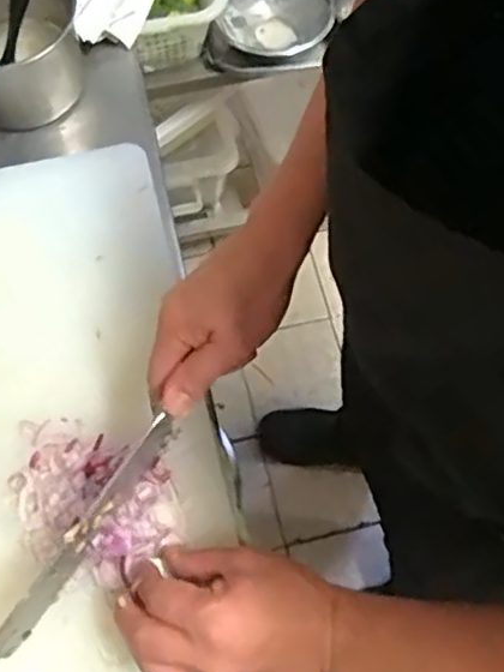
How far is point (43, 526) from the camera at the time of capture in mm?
516

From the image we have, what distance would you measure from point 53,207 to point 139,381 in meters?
0.18

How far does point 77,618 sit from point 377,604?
0.20m

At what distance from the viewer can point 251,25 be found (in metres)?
1.00

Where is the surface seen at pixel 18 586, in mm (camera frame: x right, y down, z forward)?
(-159, 166, 509)

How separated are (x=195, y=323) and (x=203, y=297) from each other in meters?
0.02

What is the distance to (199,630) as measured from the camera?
42.6 cm

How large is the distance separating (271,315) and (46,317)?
0.732 feet

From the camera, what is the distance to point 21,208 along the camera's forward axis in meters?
0.61

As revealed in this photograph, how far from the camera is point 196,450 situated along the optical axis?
0.55 m

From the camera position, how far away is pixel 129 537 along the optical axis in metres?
0.51

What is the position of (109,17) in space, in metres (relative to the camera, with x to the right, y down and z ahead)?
(-0.140, -0.316, 0.671)

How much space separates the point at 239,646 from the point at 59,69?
47.5cm

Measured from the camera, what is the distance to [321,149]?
1.413 ft

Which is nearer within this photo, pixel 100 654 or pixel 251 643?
pixel 251 643

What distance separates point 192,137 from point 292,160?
83.5 centimetres

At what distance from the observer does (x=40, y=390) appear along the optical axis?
556mm

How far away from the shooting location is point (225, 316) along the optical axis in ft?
1.46

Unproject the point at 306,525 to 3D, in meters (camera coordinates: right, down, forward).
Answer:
(0.097, 0.330, 1.338)
